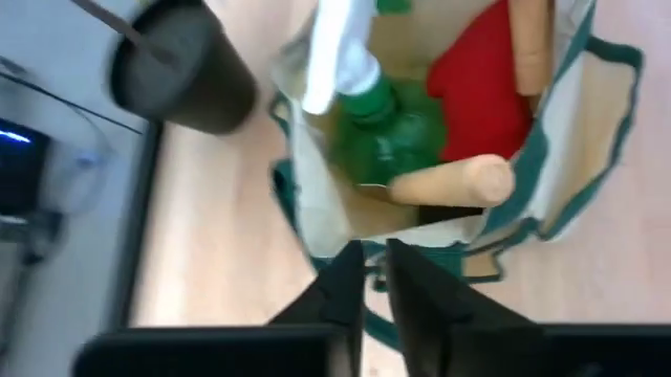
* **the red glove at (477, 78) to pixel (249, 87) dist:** 23.6 cm.
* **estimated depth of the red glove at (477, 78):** 18.6 cm.
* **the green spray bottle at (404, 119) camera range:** 21.3 cm.
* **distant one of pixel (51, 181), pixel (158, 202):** Pixel (51, 181).
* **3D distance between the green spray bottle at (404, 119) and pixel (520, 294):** 14.2 cm.
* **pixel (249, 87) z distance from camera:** 34.5 cm.
